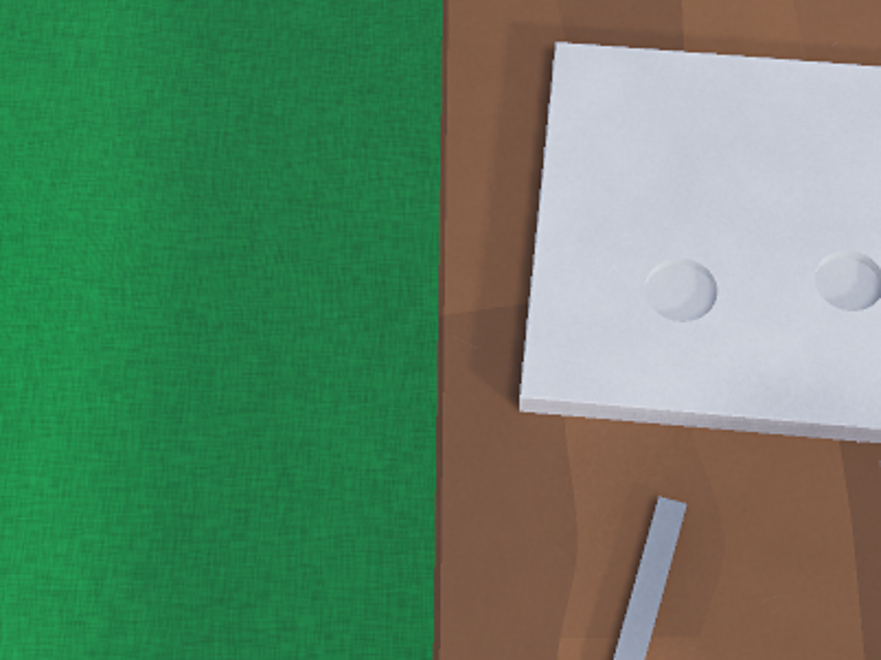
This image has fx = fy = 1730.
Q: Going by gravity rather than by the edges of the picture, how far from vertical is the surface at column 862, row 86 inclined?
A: 90 deg
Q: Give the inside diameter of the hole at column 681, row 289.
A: 0.022 meters
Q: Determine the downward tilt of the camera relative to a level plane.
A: 62 deg
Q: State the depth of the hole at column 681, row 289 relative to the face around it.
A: 0.004 meters
